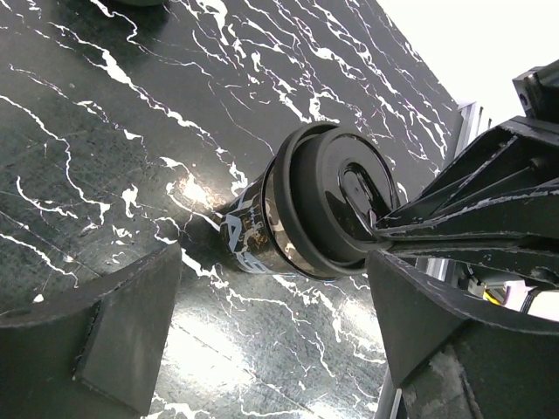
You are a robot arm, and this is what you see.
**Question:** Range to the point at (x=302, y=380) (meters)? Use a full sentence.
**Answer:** The distance between the lens and the point at (x=302, y=380) is 0.282 m.

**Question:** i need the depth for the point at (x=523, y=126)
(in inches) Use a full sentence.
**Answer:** The range from the camera to the point at (x=523, y=126) is 5.7 in.

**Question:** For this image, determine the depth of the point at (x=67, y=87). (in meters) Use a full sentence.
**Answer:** The point at (x=67, y=87) appears at a camera distance of 0.234 m.

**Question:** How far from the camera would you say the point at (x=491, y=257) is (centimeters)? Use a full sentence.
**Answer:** In this image, the depth of the point at (x=491, y=257) is roughly 14.1 cm.

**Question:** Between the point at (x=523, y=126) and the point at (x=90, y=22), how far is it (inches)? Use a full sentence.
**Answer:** Going straight from the point at (x=90, y=22) to the point at (x=523, y=126) covers 11.4 in.

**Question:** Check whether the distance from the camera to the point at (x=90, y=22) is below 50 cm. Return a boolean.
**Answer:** True

